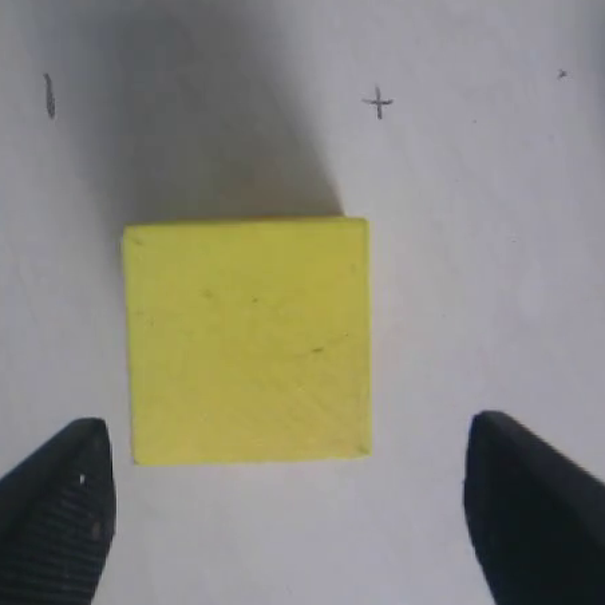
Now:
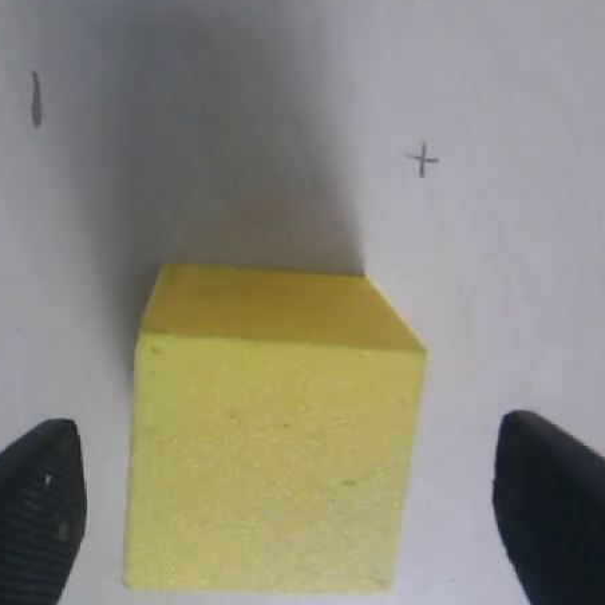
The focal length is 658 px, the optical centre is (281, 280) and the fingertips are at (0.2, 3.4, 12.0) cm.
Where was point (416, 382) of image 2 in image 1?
[363, 247]
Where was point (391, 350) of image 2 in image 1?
[337, 221]
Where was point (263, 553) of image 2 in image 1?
[250, 424]
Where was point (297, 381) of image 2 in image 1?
[259, 257]
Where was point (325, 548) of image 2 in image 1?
[305, 415]
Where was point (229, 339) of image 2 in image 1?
[198, 224]
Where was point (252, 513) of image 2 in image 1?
[236, 385]
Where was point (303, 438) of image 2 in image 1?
[271, 310]
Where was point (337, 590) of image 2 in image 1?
[322, 456]
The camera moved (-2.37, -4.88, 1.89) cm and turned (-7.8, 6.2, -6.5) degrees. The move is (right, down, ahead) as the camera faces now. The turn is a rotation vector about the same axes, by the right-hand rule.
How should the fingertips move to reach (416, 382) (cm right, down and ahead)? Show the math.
Same point in image 1: (363, 247)
Lens distortion: small
Without the rotation = (363, 247) rotated by (7.8, -6.2, 6.5) degrees = (300, 162)
Parallax in y = 162 - 382 = -220 px
Pixels from centre = 162 - 280 = -118 px
Depth = (focal length * move down - pixels from centre * move ahead) / parallax = (658 * (-4.88) - (-118) * 1.89) / (-220) = (-3211.04 - (-223.02)) / (-220) = -2988.02 / (-220) = 13.6 cm
Right of the camera = (x - centre x) * depth / focal length = (416 - 281) * 13.6 / 658 = 2.8 cm
Down from the camera = (y - centre y) * depth / focal length = (382 - 280) * 13.6 / 658 = 2.1 cm
Offset = (right, down, depth) - fingertips = (2.8, 2.1, 13.6) - (0.2, 3.4, 12.0) = (2.6, -1.3, 1.6) cm
Would closing now pinch that exact spot? no
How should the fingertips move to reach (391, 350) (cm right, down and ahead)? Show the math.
Same point in image 1: (337, 221)
Lens distortion: small
Without the rotation = (337, 221) rotated by (7.8, -6.2, 6.5) degrees = (278, 132)
Parallax in y = 132 - 350 = -218 px
Pixels from centre = 132 - 280 = -148 px
Depth = (focal length * move down - pixels from centre * move ahead) / parallax = (658 * (-4.88) - (-148) * 1.89) / (-218) = (-3211.04 - (-279.72)) / (-218) = -2931.32 / (-218) = 13.4 cm
Right of the camera = (x - centre x) * depth / focal length = (391 - 281) * 13.4 / 658 = 2.2 cm
Down from the camera = (y - centre y) * depth / focal length = (350 - 280) * 13.4 / 658 = 1.4 cm
Offset = (right, down, depth) - fingertips = (2.2, 1.4, 13.4) - (0.2, 3.4, 12.0) = (2.0, -2.0, 1.4) cm
Would closing now pinch that exact spot? no
